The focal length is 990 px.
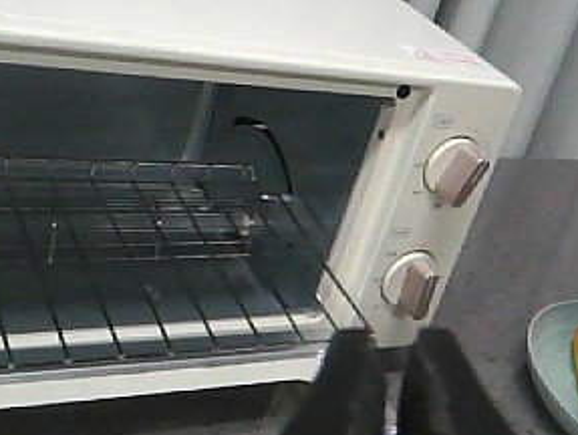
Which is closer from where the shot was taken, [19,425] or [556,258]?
[19,425]

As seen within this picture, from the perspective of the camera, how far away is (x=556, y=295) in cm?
76.8

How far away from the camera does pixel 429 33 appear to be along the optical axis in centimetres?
57.0

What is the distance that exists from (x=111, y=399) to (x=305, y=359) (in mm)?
100

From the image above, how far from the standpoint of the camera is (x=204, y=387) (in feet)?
1.686

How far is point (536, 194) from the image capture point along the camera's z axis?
93.3cm

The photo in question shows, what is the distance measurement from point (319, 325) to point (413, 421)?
469 millimetres

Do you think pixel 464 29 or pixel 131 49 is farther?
pixel 464 29

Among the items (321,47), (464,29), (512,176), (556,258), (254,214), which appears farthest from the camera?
(512,176)

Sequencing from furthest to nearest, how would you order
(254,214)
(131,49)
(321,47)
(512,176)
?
1. (512,176)
2. (254,214)
3. (321,47)
4. (131,49)

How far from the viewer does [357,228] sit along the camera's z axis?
54.2 cm

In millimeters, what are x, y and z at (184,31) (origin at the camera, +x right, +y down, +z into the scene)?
(-47, -84, 449)

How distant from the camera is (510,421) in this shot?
0.615 metres

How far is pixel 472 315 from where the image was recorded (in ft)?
2.323

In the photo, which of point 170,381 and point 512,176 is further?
point 512,176

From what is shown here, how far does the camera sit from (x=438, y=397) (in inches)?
3.72

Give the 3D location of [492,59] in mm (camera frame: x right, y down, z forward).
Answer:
(199, -155, 952)

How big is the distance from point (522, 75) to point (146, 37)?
62.8cm

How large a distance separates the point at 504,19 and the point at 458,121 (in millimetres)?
465

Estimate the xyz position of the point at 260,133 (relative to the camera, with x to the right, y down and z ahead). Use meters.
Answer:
(-0.018, -0.053, 0.635)

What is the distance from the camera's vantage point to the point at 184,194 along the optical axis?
0.655 m

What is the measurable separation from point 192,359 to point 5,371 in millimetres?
90

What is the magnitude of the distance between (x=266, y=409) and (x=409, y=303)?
0.316 feet
